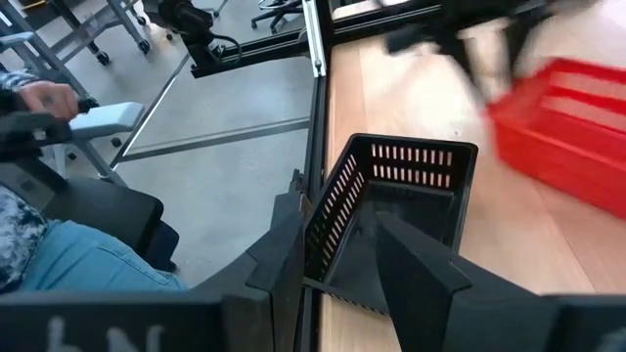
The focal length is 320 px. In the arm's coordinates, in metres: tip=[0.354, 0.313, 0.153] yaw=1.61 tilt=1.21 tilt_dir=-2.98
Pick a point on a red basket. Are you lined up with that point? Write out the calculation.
Red basket: pixel (559, 116)
Where the gripper would land if lowered straight down: below the image
Error right in the image ≈ 0.211 m
Error up in the image ≈ 0.222 m
Image right, in the arm's axes = (cos(yaw), sin(yaw)) = (cos(1.61), sin(1.61)) = (-0.039, 0.999)
Image up, in the arm's axes = (-sin(yaw), cos(yaw)) = (-0.999, -0.039)
Move = error right * image right + error up * image up = 0.211 * (-0.039, 0.999) + 0.222 * (-0.999, -0.039) = (-0.230, 0.202) m
Goal = tip + move = (0.354, 0.313) + (-0.230, 0.202) = (0.124, 0.515) m
Length of the move = sqrt((-0.230)^2 + 0.202^2) = 0.306 m
Lined up (within 0.02 m)? 0.306 >= 0.02, so no
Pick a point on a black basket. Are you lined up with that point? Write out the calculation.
Black basket: pixel (398, 175)
Where the gripper would land if lowered straight down: below the image
Error right in the image ≈ 0.032 m
Error up in the image ≈ 0.174 m
Image right, in the arm's axes = (cos(yaw), sin(yaw)) = (cos(1.61), sin(1.61)) = (-0.039, 0.999)
Image up, in the arm's axes = (-sin(yaw), cos(yaw)) = (-0.999, -0.039)
Move = error right * image right + error up * image up = 0.032 * (-0.039, 0.999) + 0.174 * (-0.999, -0.039) = (-0.175, 0.025) m
Goal = tip + move = (0.354, 0.313) + (-0.175, 0.025) = (0.179, 0.338) m
Length of the move = sqrt((-0.175)^2 + 0.025^2) = 0.177 m
Lined up (within 0.02 m)? 0.177 >= 0.02, so no
